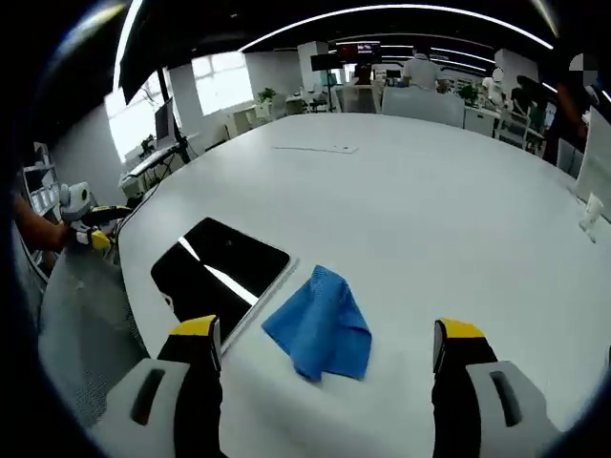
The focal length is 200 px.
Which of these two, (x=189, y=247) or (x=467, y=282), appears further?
(x=189, y=247)

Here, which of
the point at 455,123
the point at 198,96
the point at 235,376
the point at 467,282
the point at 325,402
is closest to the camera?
the point at 325,402

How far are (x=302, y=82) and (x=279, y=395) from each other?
693.7 centimetres

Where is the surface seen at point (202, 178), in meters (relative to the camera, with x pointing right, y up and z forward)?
(-0.354, 0.166, 0.548)

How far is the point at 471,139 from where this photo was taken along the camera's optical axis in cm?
57.0

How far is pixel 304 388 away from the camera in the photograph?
0.440 feet

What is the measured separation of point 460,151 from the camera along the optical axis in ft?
1.556

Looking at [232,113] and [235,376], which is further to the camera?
[232,113]

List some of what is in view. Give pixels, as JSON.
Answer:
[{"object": "mirror", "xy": [221, 271]}, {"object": "cloth", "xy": [322, 324]}]

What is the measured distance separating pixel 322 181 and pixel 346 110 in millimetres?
2119

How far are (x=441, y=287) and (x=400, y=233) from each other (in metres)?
0.098

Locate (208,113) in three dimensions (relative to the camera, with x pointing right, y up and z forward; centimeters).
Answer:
(-244.8, 272.4, 354.9)

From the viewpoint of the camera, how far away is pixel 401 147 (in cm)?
51.4

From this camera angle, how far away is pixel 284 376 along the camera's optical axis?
5.67 inches

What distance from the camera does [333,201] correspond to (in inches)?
13.31

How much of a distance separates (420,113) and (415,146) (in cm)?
64.2

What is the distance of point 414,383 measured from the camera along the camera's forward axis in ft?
0.394

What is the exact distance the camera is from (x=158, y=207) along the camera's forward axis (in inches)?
18.46
